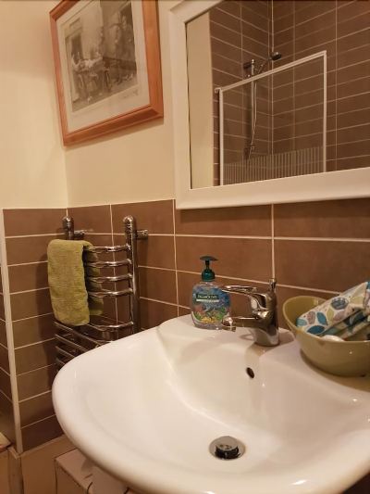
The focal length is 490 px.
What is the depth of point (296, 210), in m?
1.152
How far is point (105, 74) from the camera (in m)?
1.575
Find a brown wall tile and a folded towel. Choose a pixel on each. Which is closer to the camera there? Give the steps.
Brown wall tile: pixel (227, 256), depth ≈ 129.3 cm
Folded towel: pixel (71, 282), depth ≈ 152.4 cm
Comparison: 129.3 < 152.4
Closer to the camera: brown wall tile
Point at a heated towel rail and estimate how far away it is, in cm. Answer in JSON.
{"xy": [98, 281], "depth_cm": 150.0}
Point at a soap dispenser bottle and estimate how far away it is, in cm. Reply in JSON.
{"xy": [209, 299], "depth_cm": 122.8}
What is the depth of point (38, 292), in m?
1.731
